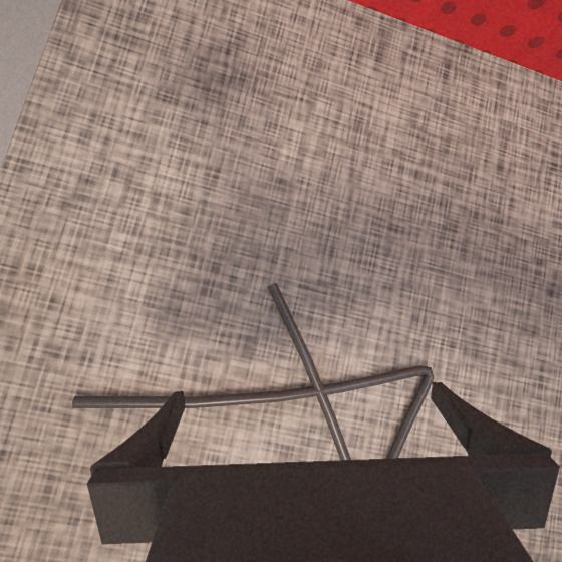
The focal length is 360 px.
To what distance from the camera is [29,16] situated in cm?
91.3

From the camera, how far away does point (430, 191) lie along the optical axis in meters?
0.240

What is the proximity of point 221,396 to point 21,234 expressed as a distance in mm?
141

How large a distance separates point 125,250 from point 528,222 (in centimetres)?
26.7

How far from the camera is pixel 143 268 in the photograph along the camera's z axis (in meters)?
0.204

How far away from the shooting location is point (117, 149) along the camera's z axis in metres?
0.208

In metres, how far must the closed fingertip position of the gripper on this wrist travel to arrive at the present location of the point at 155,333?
0.099

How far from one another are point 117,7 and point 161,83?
0.175 feet

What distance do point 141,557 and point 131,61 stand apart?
0.280m

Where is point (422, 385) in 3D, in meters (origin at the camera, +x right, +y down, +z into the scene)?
(0.087, 0.065, 0.220)

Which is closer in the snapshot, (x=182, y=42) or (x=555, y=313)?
(x=182, y=42)

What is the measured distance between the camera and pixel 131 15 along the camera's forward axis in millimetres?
217

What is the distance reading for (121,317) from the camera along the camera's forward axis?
0.199 meters

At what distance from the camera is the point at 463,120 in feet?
0.819

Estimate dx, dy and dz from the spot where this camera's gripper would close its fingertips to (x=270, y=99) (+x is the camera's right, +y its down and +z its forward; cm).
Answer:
(-1.8, -16.3, 7.7)

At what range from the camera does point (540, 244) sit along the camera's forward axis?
250mm

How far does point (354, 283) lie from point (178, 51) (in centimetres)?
18.0

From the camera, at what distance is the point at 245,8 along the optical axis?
9.07 inches

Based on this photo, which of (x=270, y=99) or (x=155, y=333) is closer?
(x=155, y=333)

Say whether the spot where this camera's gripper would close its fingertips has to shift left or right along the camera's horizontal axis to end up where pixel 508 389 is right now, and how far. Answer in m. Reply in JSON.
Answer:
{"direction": "right", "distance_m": 0.138}

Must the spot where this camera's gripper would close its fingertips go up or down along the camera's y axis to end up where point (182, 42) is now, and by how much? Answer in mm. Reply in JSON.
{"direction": "up", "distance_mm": 196}

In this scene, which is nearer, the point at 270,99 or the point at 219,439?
the point at 219,439

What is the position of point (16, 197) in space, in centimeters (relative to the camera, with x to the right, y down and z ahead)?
(-14.6, -4.6, 19.6)

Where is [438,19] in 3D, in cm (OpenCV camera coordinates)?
(21.8, -36.2, 49.4)

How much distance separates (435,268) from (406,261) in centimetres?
2.0
